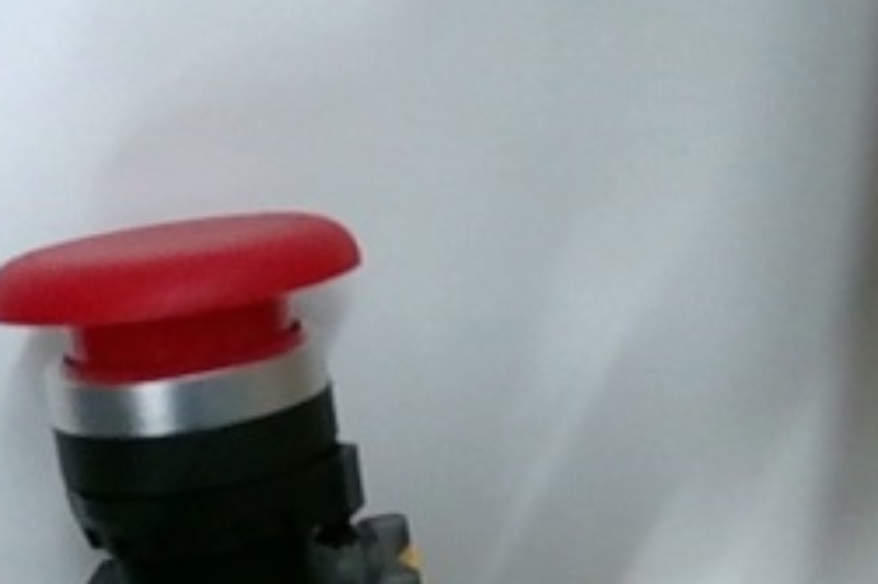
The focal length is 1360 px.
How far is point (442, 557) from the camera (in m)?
0.179
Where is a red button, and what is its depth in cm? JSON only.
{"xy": [176, 298], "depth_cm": 13.3}
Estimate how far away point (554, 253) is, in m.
0.171
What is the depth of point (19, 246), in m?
0.166
